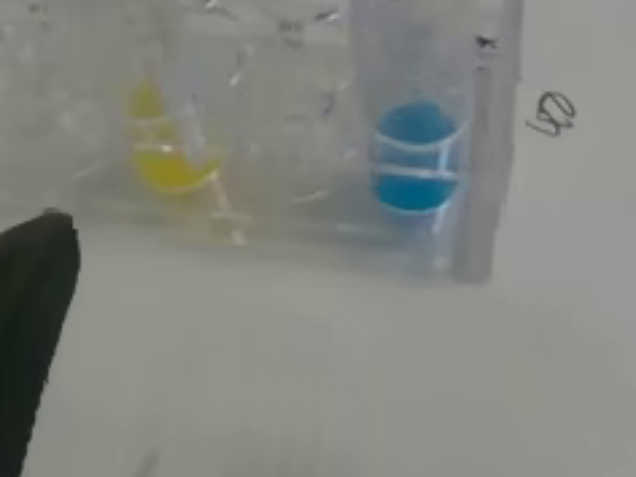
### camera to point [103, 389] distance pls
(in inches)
11.0

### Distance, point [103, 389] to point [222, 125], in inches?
3.7

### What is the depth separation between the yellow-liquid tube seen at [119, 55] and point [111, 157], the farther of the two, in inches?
2.8

